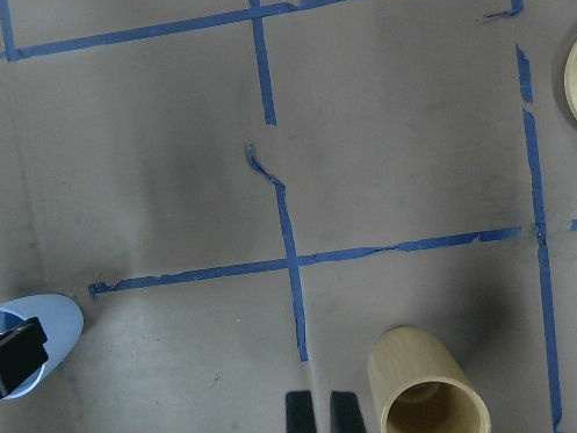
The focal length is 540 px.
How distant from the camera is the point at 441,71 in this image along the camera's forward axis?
497 mm

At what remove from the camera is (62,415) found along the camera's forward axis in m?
0.554

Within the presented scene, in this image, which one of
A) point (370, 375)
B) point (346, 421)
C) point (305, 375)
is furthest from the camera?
point (305, 375)

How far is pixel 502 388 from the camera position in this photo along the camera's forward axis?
0.522 metres

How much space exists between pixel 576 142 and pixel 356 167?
0.202m

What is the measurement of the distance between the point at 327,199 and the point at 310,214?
0.022m

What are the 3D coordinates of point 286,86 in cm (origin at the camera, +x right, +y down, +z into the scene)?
(-0.2, -12.2, 50.7)

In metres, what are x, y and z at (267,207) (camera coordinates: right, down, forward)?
(-0.020, -0.009, 0.519)

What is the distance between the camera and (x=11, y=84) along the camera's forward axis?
1.715 feet

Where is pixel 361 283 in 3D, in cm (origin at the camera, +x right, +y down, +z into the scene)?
(7.1, 6.6, 52.1)

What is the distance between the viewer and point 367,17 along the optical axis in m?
0.497

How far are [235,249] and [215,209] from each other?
0.141 ft

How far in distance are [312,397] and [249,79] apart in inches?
12.63

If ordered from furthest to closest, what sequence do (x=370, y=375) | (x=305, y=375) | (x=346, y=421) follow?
1. (x=305, y=375)
2. (x=370, y=375)
3. (x=346, y=421)

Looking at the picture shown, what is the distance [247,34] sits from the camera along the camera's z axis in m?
0.504

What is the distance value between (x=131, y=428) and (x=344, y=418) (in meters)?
0.479

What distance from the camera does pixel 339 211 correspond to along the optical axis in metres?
0.515

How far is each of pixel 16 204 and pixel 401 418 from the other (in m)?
0.425

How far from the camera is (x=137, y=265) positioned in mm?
532

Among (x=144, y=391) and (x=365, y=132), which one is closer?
(x=365, y=132)

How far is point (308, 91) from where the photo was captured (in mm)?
506

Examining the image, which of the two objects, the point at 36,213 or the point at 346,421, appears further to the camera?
the point at 36,213
